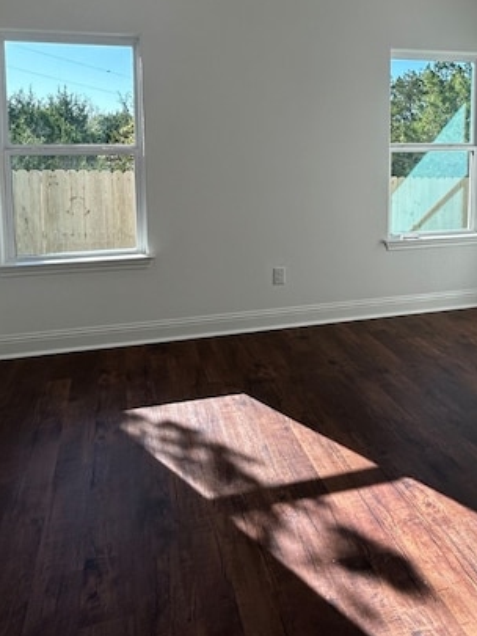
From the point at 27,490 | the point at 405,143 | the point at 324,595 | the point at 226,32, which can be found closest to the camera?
the point at 324,595

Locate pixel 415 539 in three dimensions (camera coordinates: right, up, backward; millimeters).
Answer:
(635, -725, -2011)

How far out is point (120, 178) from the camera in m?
3.47

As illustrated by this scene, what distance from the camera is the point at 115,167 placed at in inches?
135

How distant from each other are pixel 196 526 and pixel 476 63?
149 inches

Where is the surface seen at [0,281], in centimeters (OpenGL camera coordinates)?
(-148, 30, -349)

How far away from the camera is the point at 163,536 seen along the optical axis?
2122 millimetres

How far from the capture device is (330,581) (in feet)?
6.18

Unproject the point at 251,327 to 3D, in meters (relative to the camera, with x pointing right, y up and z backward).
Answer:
(0.12, 0.00, -3.93)

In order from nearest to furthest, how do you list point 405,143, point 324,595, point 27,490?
point 324,595, point 27,490, point 405,143

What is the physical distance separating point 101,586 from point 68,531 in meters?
0.31

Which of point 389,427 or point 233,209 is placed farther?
point 233,209

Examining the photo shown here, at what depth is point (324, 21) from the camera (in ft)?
10.7

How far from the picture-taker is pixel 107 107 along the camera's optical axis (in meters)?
3.30

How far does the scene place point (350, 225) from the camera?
12.6 ft

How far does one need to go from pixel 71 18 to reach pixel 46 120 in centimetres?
67

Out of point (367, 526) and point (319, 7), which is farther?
point (319, 7)

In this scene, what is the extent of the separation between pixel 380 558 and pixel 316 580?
23cm

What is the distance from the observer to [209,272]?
3734mm

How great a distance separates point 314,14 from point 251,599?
3.31 metres

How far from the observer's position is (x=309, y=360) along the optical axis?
343 cm

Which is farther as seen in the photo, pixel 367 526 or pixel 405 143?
pixel 405 143

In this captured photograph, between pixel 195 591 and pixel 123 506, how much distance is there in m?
0.51
